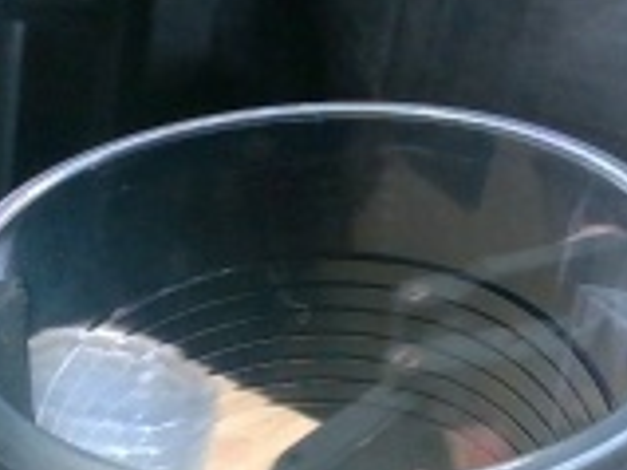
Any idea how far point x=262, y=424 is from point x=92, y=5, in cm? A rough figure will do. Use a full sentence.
Point x=262, y=424 and point x=92, y=5 sit about 135 cm from each other.
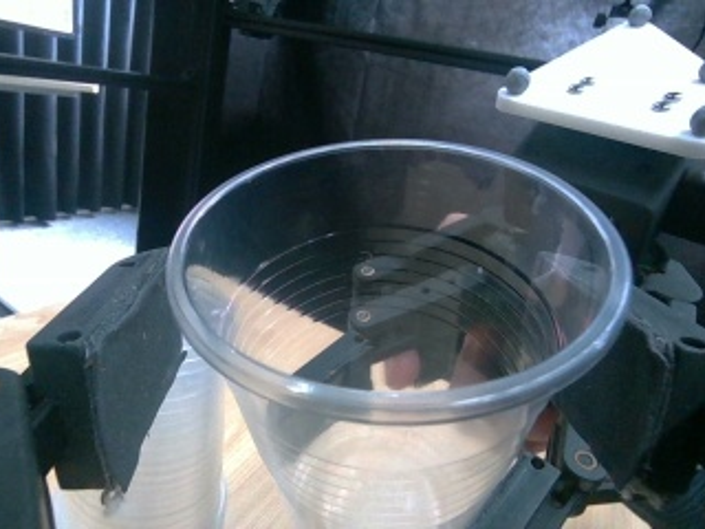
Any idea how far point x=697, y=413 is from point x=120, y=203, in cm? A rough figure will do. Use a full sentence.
Point x=697, y=413 and point x=120, y=203 sit about 263 cm from each other.
